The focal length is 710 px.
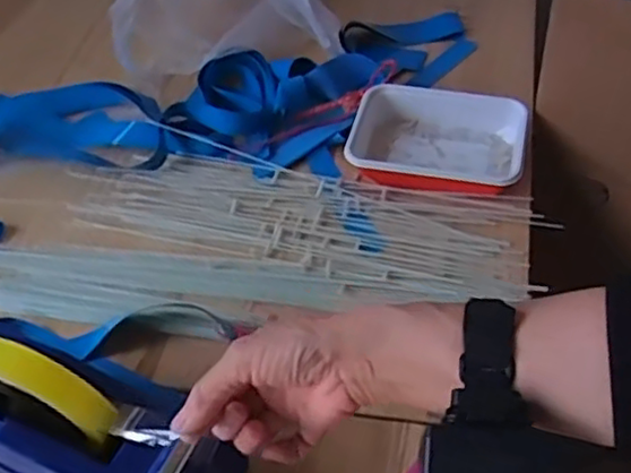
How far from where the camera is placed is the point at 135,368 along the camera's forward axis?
0.612 meters

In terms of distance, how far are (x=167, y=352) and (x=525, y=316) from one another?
333 mm

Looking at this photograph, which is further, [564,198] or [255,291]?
[564,198]

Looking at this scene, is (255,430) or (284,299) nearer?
(255,430)

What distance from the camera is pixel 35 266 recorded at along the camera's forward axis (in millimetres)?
676

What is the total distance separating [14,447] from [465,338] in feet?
0.940

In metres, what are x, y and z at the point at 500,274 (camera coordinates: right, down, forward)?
(0.164, 0.034, 0.619)

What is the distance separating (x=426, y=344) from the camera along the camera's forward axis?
390 millimetres

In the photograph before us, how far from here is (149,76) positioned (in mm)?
830

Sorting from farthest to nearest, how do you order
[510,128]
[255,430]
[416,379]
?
[510,128], [255,430], [416,379]

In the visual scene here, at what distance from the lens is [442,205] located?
66.2cm

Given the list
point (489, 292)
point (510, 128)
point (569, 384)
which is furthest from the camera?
point (510, 128)

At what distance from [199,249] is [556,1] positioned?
384 mm

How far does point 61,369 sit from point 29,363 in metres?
0.018

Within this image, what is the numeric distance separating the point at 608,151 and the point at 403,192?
210 millimetres

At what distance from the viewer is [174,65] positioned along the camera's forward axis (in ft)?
2.756

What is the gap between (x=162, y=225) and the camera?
68.7 cm

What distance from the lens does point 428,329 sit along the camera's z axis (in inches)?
15.42

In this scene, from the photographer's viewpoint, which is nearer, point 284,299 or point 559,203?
point 284,299

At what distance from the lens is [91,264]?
0.671 m

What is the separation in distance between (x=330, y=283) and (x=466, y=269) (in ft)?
0.390

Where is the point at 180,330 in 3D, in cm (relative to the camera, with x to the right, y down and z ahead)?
(-10.4, 7.3, 61.7)

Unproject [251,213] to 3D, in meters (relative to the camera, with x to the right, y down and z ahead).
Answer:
(-0.057, -0.024, 0.687)
